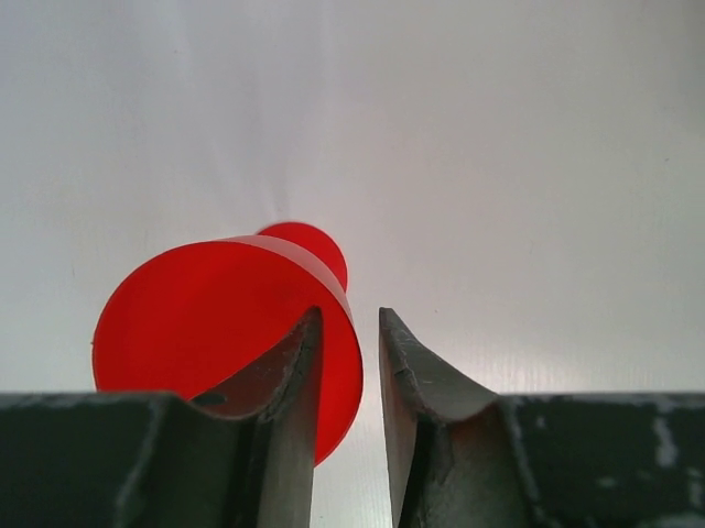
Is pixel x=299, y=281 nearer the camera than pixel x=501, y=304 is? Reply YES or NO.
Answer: YES
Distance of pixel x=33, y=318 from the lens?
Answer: about 30.3cm
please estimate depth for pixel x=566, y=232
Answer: about 29.8cm
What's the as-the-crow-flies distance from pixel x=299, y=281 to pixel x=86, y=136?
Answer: about 23.8cm
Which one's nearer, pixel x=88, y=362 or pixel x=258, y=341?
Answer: pixel x=258, y=341
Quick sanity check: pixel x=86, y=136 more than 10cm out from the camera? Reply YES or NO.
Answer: YES
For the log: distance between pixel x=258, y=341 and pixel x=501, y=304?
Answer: about 21.4cm
